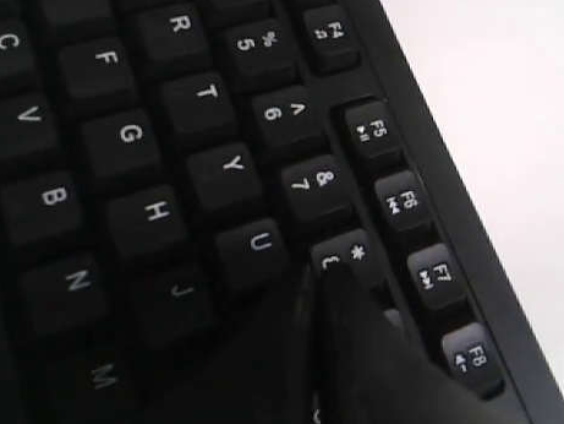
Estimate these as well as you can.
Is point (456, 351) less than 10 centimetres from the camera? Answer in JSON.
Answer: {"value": false}
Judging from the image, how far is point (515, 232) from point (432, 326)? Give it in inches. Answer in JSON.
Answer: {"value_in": 2.2}
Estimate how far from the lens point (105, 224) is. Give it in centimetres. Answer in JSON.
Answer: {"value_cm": 13.2}
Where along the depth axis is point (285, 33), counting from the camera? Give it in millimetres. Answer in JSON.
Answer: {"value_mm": 154}
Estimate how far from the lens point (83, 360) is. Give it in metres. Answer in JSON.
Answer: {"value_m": 0.124}
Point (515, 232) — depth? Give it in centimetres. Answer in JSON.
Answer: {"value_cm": 17.6}
